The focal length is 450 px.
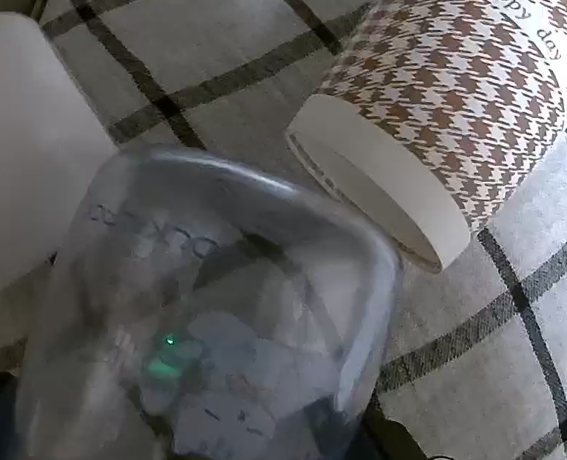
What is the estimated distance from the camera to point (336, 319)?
82 millimetres

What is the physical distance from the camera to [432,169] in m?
0.086

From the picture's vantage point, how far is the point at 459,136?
0.086 meters

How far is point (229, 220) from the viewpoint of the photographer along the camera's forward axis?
78 millimetres

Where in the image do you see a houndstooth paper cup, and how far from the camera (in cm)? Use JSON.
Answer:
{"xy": [479, 61], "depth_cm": 8.4}

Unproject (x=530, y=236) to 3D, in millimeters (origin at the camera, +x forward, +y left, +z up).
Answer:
(140, -87, -1)

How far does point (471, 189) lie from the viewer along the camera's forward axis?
0.294 ft

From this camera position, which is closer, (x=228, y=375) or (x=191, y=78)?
(x=228, y=375)

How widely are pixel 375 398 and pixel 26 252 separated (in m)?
0.107

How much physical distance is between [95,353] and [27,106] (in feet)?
0.174

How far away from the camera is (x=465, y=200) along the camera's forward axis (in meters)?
0.090

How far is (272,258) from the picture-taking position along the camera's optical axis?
79mm

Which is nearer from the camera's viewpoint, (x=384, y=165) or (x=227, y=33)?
(x=384, y=165)

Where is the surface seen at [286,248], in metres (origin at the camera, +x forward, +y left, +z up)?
(0.080, 0.000, -0.003)

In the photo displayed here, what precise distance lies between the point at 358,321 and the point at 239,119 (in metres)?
0.081

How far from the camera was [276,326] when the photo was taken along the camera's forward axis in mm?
78

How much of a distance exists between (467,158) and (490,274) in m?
0.065

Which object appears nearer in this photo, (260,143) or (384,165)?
(384,165)
